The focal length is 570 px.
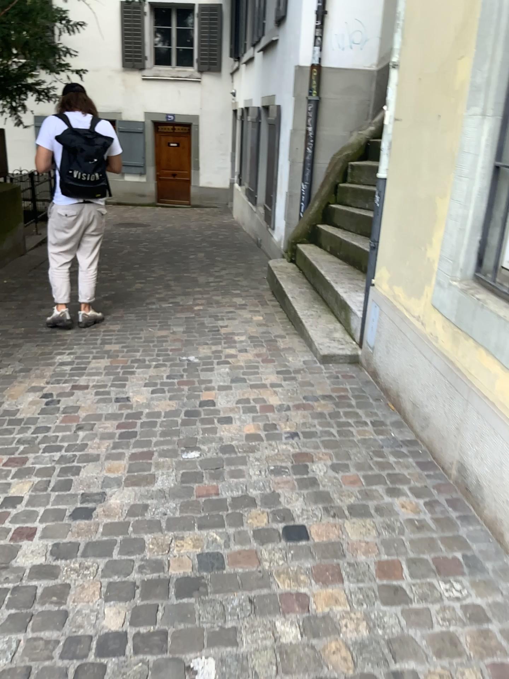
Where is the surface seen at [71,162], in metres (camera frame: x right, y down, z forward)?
(-1.27, -1.18, 3.94)

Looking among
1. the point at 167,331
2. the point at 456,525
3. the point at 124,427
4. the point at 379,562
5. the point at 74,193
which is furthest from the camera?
the point at 167,331

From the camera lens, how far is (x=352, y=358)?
3.67 metres

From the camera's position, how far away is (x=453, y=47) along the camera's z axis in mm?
2398

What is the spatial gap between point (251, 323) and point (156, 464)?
83.7 inches

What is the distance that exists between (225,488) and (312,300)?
2.77 m

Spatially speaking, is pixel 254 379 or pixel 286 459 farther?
pixel 254 379

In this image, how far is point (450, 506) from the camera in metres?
2.17

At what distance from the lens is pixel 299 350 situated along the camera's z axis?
152 inches

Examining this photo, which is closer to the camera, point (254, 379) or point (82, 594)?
point (82, 594)

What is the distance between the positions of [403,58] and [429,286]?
49.7 inches

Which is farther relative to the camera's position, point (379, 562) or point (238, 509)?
point (238, 509)

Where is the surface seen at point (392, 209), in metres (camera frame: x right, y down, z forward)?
(0.77, -0.68, 3.15)

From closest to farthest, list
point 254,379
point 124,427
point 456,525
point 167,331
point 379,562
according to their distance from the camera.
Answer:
1. point 379,562
2. point 456,525
3. point 124,427
4. point 254,379
5. point 167,331

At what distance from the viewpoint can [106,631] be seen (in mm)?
1634

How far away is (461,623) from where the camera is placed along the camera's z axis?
1.64 m

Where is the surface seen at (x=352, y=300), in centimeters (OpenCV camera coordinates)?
(73, -24, 415)

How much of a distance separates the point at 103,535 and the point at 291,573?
2.28 feet

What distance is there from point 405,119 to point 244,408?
1751 millimetres

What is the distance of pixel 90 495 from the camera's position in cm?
227

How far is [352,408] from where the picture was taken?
3.02 meters

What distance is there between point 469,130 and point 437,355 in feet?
3.12

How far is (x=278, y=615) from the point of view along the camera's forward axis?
66.1 inches
